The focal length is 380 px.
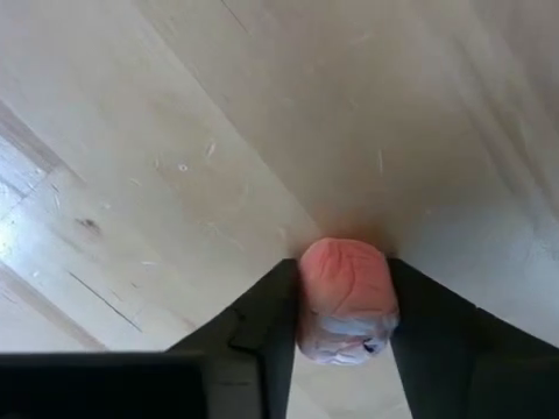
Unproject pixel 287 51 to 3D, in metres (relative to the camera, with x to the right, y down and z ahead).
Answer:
(0.002, -0.036, 0.086)

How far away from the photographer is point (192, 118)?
9.6 centimetres

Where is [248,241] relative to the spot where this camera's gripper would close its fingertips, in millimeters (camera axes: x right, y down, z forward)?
(-29, -11, 2)

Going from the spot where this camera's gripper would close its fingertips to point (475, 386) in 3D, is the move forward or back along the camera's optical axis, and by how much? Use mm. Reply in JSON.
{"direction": "back", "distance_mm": 52}

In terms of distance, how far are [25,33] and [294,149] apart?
2.68 inches

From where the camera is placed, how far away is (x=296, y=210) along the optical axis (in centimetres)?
10.3

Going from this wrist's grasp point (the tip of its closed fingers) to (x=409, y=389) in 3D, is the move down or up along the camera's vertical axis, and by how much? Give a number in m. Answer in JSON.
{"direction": "down", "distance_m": 0.021}

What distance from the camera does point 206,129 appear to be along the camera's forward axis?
3.82 inches

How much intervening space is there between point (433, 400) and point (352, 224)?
0.047 m

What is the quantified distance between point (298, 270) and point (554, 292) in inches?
3.00

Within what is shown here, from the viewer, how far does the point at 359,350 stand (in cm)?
9.0

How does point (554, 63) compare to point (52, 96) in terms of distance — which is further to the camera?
point (52, 96)

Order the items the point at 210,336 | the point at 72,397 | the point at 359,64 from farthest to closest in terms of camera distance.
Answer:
the point at 359,64
the point at 210,336
the point at 72,397

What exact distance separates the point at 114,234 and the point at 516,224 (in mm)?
114

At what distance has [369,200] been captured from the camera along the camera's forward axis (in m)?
0.098

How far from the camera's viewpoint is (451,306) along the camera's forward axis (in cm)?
7.2

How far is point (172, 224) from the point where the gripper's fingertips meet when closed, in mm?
53

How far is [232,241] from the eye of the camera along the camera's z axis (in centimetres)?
11.1

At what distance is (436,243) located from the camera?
0.332 ft

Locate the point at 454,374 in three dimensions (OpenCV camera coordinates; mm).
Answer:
(30, 29, 62)

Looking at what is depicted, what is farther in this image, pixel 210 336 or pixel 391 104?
pixel 391 104

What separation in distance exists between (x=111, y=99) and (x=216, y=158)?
0.029 metres

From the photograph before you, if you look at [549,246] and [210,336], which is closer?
[210,336]

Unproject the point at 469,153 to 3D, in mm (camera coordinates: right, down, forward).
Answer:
(47, -14, 90)

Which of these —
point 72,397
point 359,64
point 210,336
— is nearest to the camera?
point 72,397

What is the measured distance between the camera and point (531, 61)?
79mm

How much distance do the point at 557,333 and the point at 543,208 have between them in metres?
0.044
